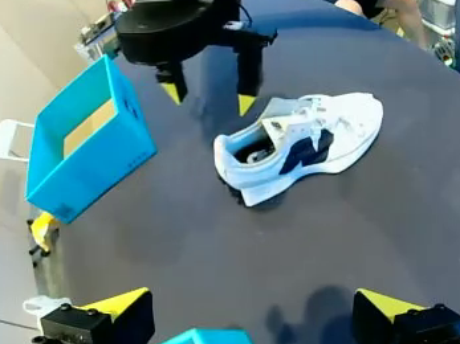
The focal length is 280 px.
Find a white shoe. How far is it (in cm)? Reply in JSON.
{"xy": [312, 134], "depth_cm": 39.2}
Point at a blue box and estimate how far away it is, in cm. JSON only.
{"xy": [64, 184], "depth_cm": 50.2}
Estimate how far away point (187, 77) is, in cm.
69.5
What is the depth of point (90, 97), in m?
0.73
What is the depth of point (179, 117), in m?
0.62
